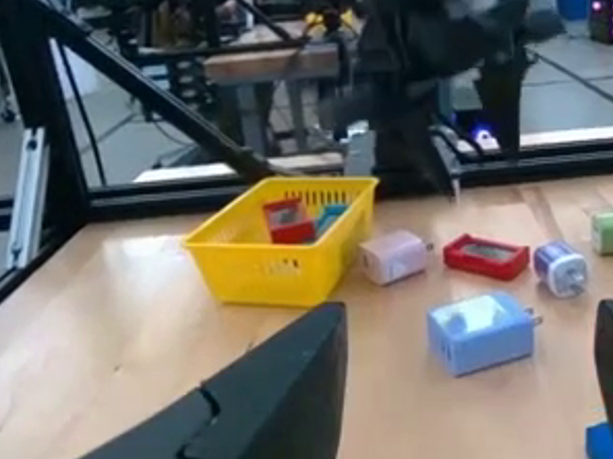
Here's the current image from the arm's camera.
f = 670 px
Q: whats closer to the camera the spot at [489, 228] or the spot at [322, 253]
A: the spot at [322, 253]
Q: Is the spot at [42, 118] at a shallower depth than the spot at [249, 116]?
A: yes
Q: Does the camera see the spot at [251, 439] from a shorter distance than the spot at [114, 40]?
A: yes
Q: the depth at the spot at [547, 143]? A rough figure will do.
A: 0.75 m
